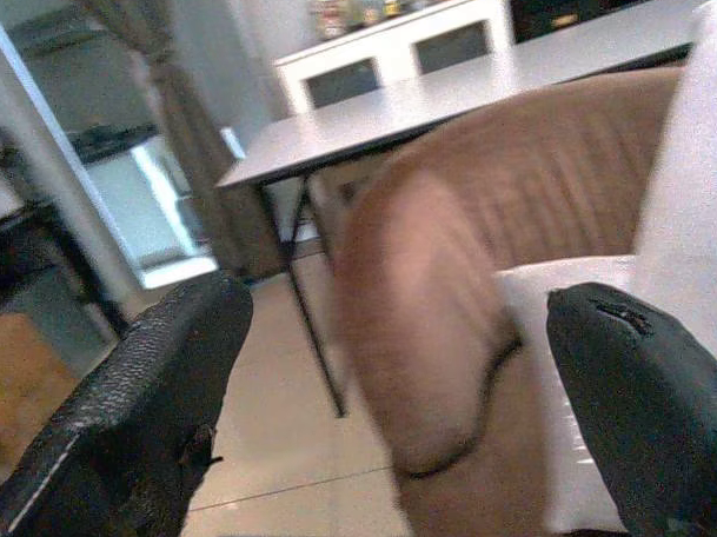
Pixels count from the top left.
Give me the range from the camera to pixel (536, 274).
68.9 cm.
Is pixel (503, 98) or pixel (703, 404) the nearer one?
Pixel (703, 404).
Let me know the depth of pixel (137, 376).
6.3 cm.
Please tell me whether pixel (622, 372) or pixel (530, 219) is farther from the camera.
Pixel (530, 219).
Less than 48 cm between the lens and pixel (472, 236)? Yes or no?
No.
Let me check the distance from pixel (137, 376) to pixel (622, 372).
7.2 cm.
